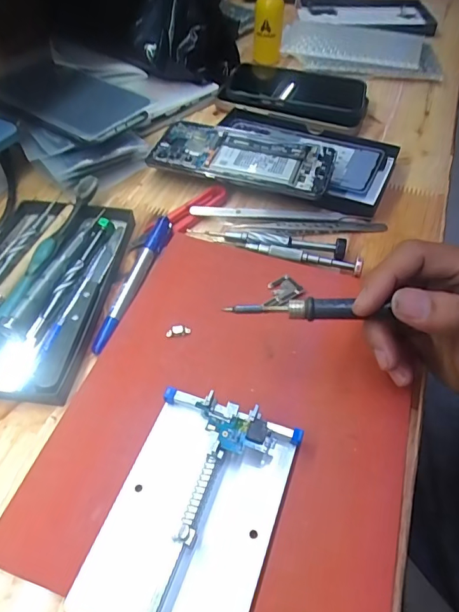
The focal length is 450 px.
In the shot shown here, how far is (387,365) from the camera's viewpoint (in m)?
0.25

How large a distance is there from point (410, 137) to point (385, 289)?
0.964ft

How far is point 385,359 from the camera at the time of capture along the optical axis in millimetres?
252

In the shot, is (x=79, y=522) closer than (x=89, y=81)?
Yes

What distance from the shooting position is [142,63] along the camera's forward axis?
475 millimetres

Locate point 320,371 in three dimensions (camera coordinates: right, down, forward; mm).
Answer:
(59, 42, 290)

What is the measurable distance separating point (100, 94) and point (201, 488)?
0.35 meters

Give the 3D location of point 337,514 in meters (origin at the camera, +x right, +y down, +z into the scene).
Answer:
(0.057, 0.110, 0.238)

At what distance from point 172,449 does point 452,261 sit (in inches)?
7.16

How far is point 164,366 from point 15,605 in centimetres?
14.2

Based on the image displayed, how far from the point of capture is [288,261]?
349 millimetres

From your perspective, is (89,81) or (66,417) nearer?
(66,417)

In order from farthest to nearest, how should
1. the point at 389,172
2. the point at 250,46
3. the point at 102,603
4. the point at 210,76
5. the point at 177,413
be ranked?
1. the point at 250,46
2. the point at 210,76
3. the point at 389,172
4. the point at 177,413
5. the point at 102,603

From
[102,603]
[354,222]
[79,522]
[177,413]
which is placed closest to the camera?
[102,603]

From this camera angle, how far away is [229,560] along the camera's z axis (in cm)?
22.0

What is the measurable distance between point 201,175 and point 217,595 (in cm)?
30.7

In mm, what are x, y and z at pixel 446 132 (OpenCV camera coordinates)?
(224, -179, 465)

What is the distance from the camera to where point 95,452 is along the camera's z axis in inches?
10.04

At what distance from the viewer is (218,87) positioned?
1.591 feet

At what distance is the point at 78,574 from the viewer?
21.5 cm

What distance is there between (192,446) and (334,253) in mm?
189

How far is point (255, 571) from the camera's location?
0.716 feet

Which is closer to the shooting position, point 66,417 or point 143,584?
point 143,584
